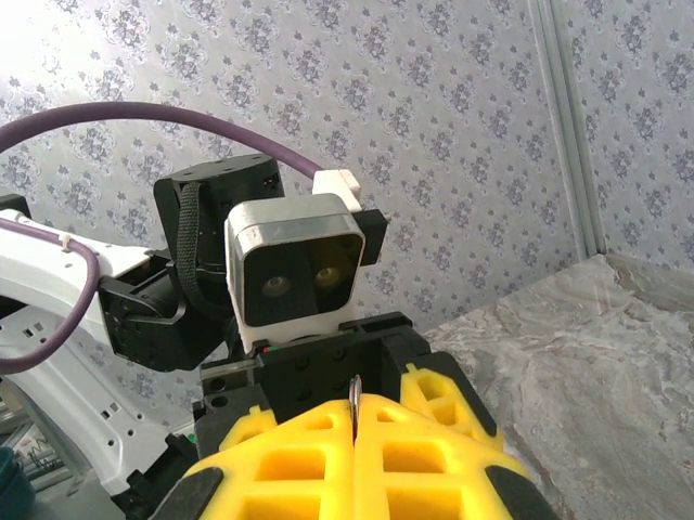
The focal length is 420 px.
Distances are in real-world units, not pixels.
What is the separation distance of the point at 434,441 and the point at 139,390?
78.1 cm

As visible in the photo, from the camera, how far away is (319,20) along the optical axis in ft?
2.16

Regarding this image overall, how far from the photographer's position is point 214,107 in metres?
0.66

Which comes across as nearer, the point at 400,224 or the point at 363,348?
the point at 363,348

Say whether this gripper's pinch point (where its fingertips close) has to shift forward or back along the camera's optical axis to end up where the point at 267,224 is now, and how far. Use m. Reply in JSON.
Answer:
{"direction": "forward", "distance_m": 0.042}

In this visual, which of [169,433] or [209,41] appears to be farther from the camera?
[209,41]

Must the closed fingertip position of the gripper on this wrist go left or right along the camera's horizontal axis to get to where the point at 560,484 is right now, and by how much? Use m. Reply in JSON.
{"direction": "right", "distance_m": 0.205}

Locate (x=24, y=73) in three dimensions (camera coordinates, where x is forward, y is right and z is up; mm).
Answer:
(595, -459, 266)

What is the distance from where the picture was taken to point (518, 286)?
0.84m

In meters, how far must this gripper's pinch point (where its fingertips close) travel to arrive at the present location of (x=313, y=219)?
0.07

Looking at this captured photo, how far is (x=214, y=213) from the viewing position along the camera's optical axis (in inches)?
8.27

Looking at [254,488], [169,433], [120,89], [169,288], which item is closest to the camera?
[254,488]

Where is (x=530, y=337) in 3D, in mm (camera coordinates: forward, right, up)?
(637, 275, -116)

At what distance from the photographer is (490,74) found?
73.3 cm

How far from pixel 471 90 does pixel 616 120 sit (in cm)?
24.0

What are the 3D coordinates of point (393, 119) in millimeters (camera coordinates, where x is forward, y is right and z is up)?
(717, 76, 239)

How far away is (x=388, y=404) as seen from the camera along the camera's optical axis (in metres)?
0.09

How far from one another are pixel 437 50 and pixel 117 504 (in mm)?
757

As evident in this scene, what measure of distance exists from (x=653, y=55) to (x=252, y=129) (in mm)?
594

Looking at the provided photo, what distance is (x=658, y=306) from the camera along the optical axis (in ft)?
1.96

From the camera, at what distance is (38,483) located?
732 millimetres

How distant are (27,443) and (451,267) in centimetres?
91.0

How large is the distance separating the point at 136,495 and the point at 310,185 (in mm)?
490

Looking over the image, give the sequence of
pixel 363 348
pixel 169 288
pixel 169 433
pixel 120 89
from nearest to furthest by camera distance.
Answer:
pixel 363 348 → pixel 169 288 → pixel 169 433 → pixel 120 89

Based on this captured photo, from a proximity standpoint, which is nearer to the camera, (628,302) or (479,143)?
(628,302)

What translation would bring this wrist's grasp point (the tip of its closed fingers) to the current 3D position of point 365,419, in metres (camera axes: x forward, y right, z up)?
(-0.014, 0.002, 0.006)

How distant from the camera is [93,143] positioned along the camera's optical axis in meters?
0.63
